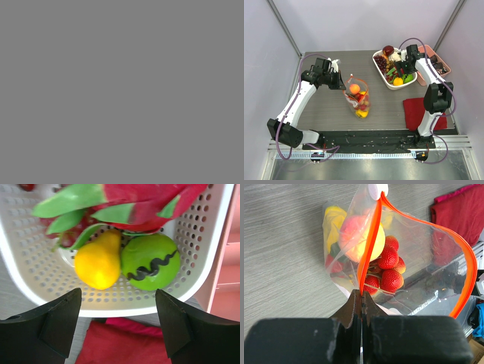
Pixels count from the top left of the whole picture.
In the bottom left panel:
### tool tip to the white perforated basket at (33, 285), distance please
4.4 inches

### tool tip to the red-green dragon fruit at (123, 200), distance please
3.5 inches

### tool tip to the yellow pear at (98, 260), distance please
2.0 inches

